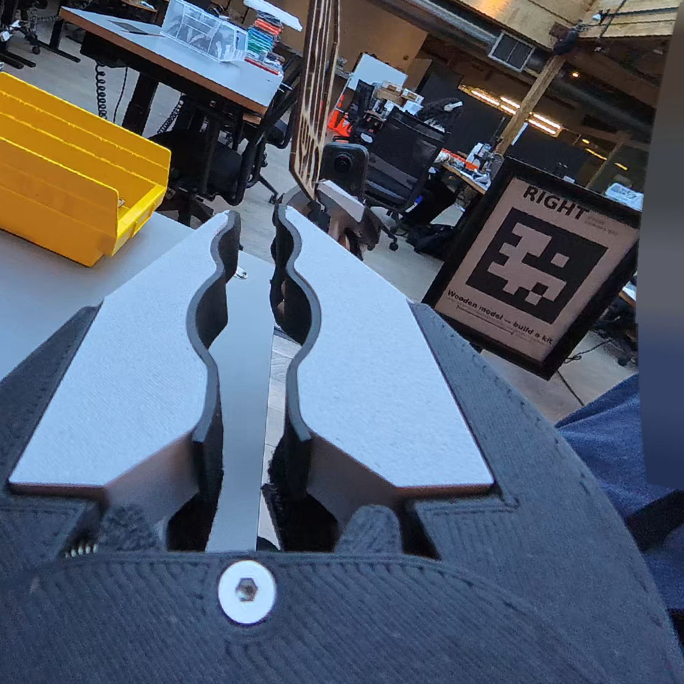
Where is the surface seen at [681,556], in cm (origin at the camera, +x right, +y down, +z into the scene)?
(17.0, 10.4, 31.3)

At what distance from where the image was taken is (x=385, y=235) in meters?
4.39

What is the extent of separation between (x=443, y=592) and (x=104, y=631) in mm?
34

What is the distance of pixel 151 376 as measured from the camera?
78mm

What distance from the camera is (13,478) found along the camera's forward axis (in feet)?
0.21

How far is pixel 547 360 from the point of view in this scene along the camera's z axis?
3.028ft

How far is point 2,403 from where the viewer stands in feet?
0.23

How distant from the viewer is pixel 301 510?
0.36 m

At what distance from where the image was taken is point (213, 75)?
154.9 cm

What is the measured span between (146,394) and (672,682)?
68mm

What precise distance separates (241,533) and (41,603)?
325mm

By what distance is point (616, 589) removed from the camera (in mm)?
65

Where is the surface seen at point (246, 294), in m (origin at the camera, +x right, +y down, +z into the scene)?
(-0.130, -0.068, 0.618)

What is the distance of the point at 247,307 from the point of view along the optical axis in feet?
1.94

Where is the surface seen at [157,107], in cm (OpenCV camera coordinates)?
(-183.8, -233.7, 419.8)
